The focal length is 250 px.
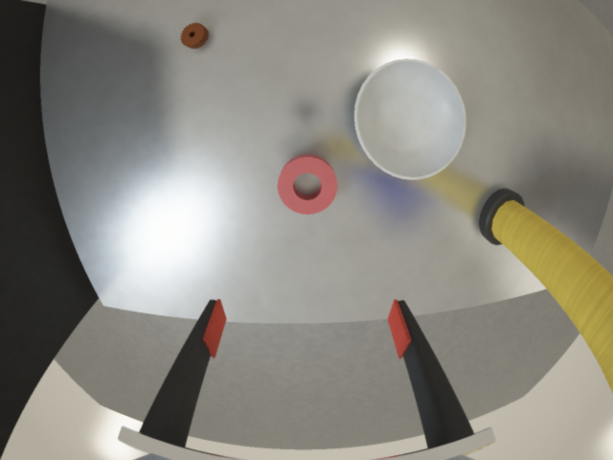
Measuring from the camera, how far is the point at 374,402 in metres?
2.032

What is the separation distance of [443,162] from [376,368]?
75.00 inches

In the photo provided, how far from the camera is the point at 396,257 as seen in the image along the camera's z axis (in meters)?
0.340

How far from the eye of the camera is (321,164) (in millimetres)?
263

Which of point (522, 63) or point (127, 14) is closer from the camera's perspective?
point (127, 14)

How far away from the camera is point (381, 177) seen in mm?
289

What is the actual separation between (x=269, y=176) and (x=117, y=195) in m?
0.239

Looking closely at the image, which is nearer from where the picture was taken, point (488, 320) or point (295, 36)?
point (295, 36)

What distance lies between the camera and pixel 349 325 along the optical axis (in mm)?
1443

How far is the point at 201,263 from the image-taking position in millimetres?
345

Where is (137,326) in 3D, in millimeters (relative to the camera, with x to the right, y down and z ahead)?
(-1314, 748, 1519)

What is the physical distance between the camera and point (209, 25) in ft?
0.661

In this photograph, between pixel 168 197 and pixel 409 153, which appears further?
pixel 168 197

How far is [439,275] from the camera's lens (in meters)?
0.358

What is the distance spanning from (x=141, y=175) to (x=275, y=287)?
0.254 metres

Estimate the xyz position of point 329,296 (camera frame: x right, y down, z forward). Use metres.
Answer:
(0.036, 0.102, 0.372)

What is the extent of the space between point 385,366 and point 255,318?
1744mm

